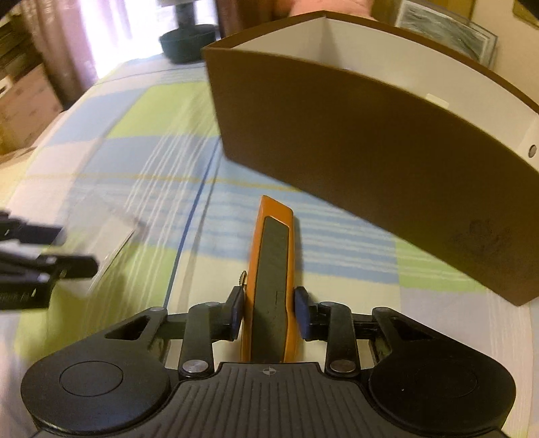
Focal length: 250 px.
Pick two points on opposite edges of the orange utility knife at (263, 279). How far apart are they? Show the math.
Actual size ≈ 2.7 cm
Opposite edges: (246, 278), (293, 281)
Apparent size = √((293 - 246)² + (281 - 278)²) = 47 px
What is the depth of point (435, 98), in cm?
25.9
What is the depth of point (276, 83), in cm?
14.1
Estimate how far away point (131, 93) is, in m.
0.351
